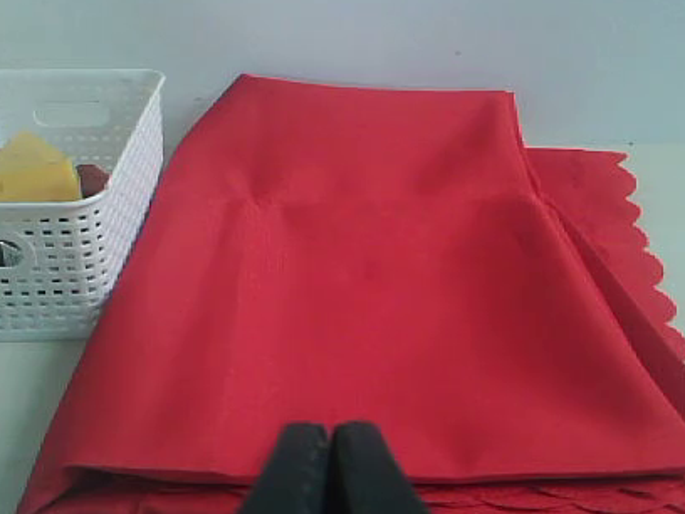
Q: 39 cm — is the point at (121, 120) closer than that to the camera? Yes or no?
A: No
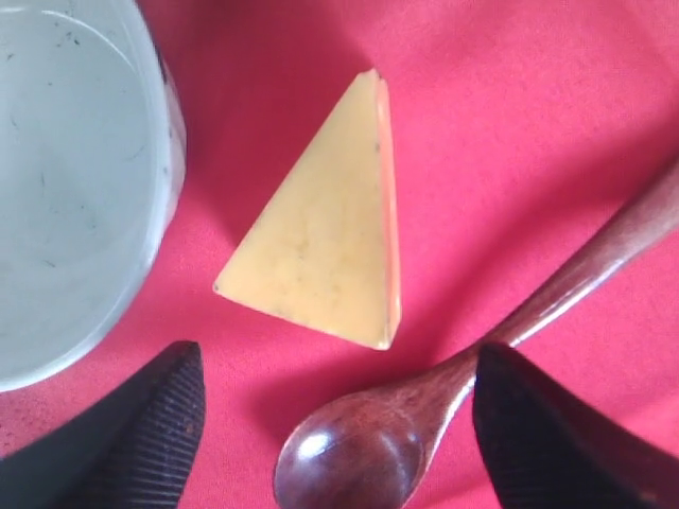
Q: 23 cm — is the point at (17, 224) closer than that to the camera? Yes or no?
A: Yes
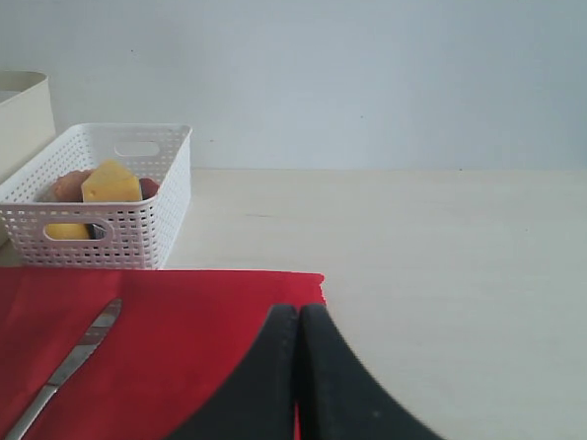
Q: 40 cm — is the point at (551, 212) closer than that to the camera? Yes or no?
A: No
